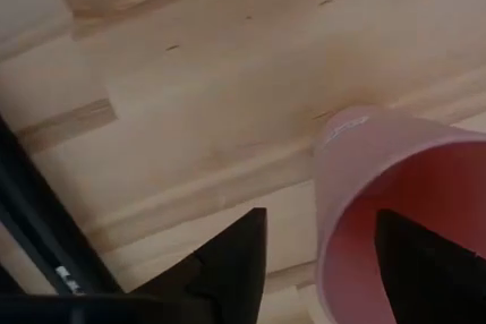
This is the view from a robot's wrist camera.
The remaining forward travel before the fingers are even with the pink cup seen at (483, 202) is 1.4 in.
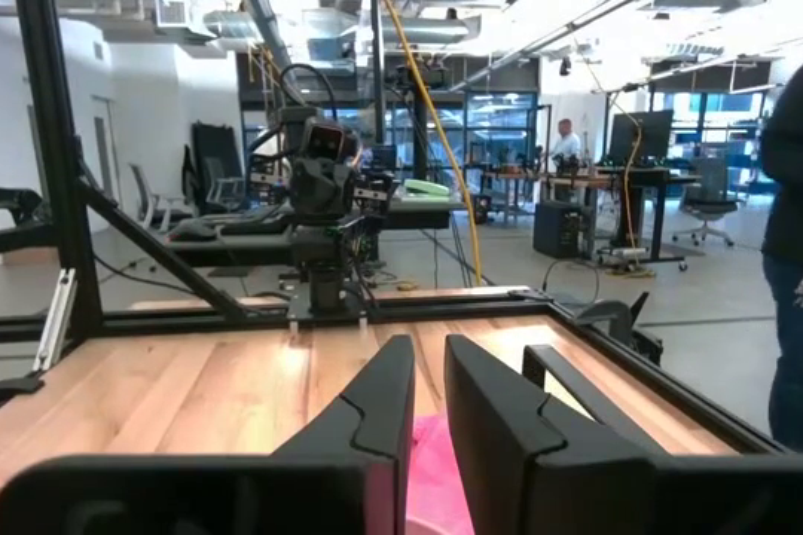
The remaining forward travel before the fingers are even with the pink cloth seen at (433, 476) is 8.4 in.
